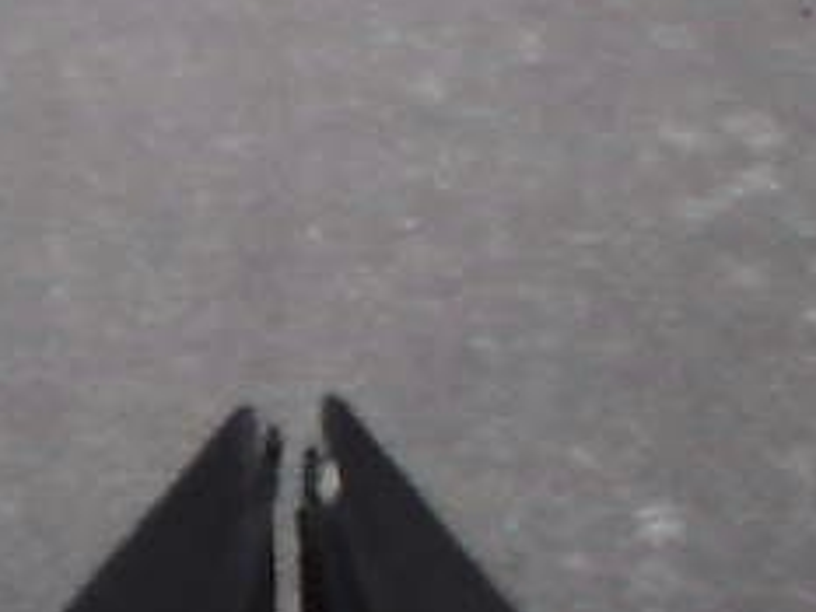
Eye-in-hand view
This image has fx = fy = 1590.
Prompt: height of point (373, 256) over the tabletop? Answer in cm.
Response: 0.0cm

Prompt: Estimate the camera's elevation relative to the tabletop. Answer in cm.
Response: 21.4cm

